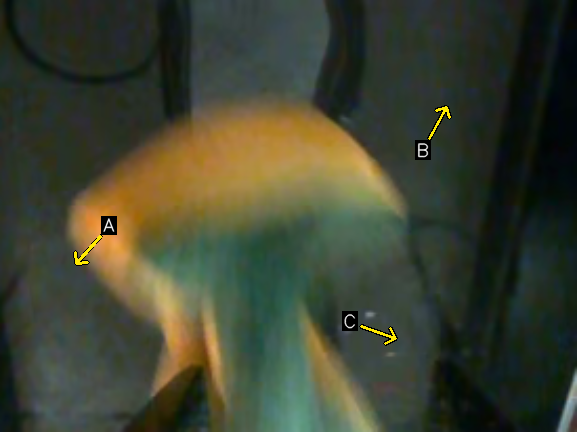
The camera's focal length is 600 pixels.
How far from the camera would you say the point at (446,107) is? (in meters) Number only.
0.166

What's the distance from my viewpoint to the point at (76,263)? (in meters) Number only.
0.187

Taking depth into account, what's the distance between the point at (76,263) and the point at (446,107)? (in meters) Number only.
0.120

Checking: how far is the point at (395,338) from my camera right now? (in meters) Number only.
0.203

